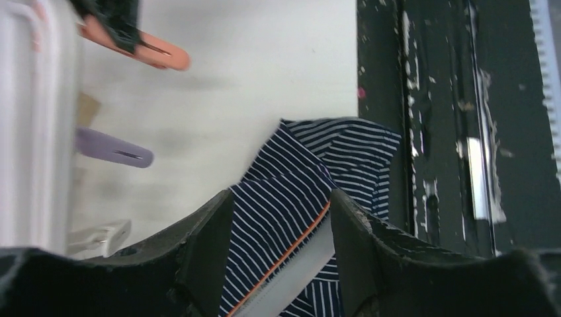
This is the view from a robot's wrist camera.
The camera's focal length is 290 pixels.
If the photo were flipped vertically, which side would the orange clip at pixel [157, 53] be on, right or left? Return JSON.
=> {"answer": "left"}
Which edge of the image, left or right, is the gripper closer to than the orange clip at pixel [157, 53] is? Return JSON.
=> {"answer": "right"}
